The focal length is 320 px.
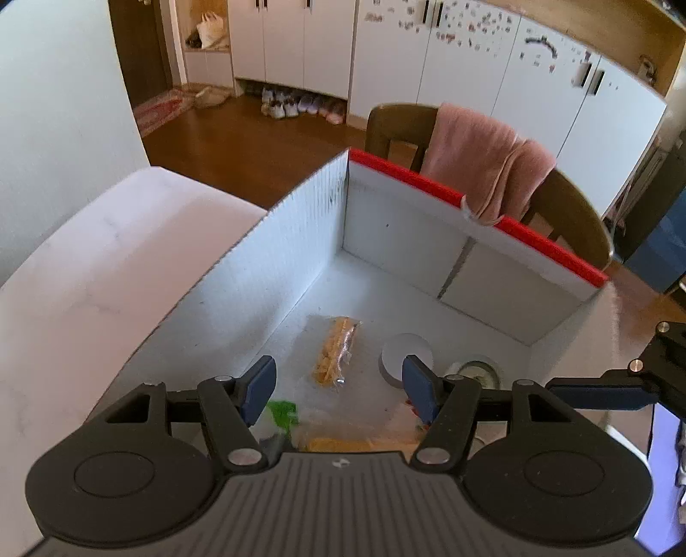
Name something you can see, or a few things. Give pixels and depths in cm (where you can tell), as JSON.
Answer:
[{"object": "chair", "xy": [399, 129], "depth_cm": 44.8}, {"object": "clear-wrapped golden snack", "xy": [337, 349]}, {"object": "pink towel", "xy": [485, 167], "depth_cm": 40.4}, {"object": "round white lid", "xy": [401, 351]}, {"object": "red box", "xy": [536, 247], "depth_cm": 16.8}, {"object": "pale table", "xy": [77, 274], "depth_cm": 25.0}]

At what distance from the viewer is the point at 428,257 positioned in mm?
229

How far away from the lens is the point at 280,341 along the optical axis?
22.8 centimetres

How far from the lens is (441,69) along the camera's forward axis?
1216mm

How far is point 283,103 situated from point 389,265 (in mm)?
1921

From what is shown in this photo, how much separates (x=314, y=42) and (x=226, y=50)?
2.506 ft

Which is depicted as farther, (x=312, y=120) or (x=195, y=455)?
(x=312, y=120)

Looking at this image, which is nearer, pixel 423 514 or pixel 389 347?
pixel 423 514

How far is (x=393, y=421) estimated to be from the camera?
0.199 meters

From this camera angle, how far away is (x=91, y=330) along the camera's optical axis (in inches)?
8.68

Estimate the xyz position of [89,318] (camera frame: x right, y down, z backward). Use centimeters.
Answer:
(-22.5, 2.9, -22.6)

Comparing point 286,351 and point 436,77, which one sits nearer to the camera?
point 286,351

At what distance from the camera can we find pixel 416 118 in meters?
0.428

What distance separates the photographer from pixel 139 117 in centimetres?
181.6

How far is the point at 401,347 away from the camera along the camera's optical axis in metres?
0.220

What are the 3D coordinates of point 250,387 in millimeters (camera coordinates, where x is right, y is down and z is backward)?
(-30, 34, -102)

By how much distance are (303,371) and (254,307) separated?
0.196ft

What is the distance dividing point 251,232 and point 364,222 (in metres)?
0.110
